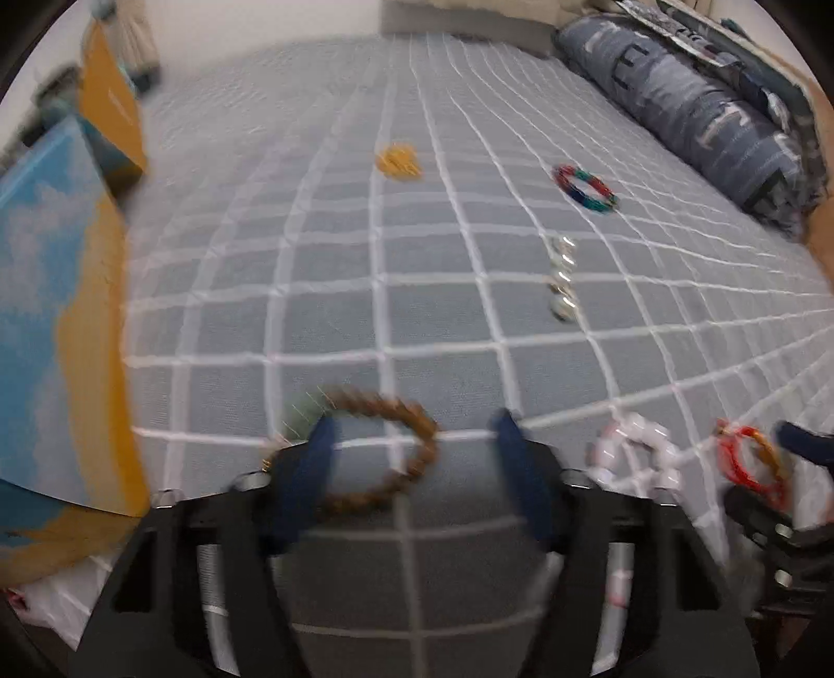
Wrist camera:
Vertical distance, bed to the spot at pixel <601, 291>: 0 millimetres
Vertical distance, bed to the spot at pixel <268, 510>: 33 millimetres
